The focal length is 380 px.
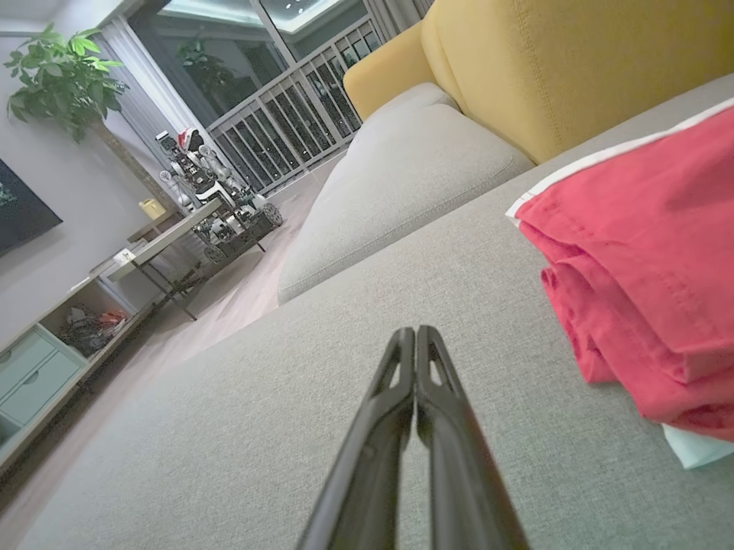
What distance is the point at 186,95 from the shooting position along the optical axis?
419.9 cm

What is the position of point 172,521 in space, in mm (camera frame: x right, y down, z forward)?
(-154, 195, 297)

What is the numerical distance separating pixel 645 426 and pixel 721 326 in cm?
6.8

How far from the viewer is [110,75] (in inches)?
140.70

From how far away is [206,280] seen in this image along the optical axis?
3.13 metres

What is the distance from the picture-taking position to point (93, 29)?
3.62m

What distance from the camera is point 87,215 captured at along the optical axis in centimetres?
310.4

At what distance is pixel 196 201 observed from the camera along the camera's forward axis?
3.16 meters

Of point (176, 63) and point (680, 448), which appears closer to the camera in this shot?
point (680, 448)

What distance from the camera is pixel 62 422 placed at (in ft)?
7.22

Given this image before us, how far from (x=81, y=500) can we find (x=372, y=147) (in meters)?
1.23

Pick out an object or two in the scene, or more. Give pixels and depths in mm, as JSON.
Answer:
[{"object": "long low cabinet", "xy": [19, 367], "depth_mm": 1967}, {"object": "leafy green plant", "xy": [65, 84], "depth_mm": 3143}]

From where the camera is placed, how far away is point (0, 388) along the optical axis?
1.86 metres

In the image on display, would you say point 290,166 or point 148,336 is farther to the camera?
point 290,166

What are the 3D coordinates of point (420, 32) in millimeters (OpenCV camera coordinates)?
(361, -1605, 2575)

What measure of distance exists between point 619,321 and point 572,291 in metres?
0.03

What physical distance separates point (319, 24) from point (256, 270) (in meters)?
2.70

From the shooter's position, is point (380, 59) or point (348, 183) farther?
point (380, 59)
